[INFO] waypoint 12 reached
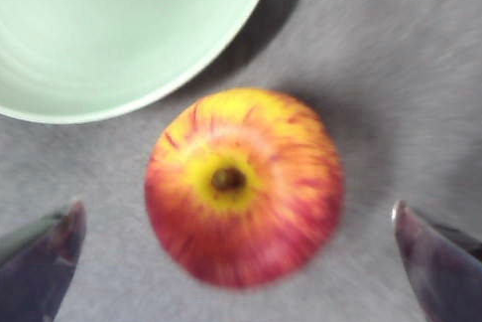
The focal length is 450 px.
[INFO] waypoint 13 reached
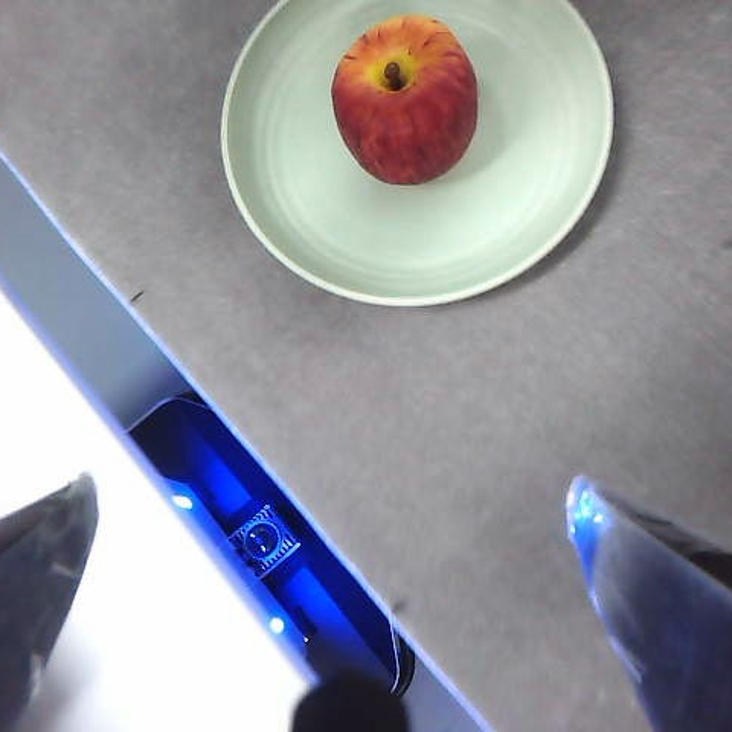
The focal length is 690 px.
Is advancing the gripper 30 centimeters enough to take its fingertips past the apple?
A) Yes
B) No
A
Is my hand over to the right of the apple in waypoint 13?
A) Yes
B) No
B
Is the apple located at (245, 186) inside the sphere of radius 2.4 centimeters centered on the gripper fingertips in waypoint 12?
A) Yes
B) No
A
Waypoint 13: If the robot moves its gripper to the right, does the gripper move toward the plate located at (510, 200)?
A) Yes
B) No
A
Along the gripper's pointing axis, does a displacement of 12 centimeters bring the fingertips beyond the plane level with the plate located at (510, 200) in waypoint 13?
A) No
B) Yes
A
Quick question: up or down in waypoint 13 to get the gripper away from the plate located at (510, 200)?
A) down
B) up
A
